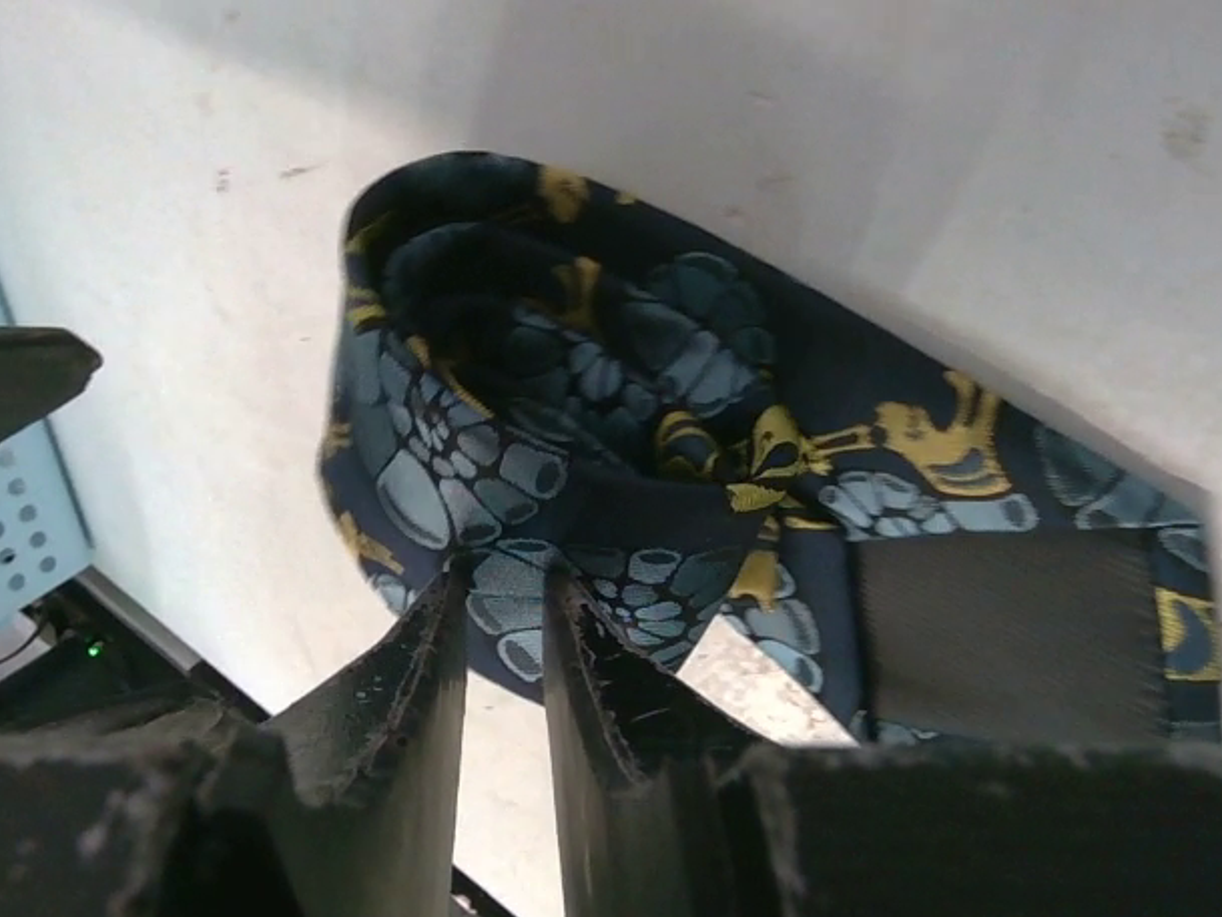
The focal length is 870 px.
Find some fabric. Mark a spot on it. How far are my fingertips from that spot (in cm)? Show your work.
Where the fingertips would meet: at (500, 587), depth ~ 14.9 cm
Fabric: at (625, 412), depth ~ 15.6 cm
Ahead = object depth - fingertip depth = 15.6 - 14.9 = 0.7 cm
Right of the fingertips ~ 2.2 cm
Down from the fingertips ~ -3.1 cm
Distance = sqrt(ahead**2 + right**2 + down**2) = sqrt(0.7**2 + 2.2**2 + (-3.1)**2) = 3.9 cm
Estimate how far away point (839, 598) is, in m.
0.169
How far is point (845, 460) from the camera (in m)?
0.155
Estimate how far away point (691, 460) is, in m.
0.156
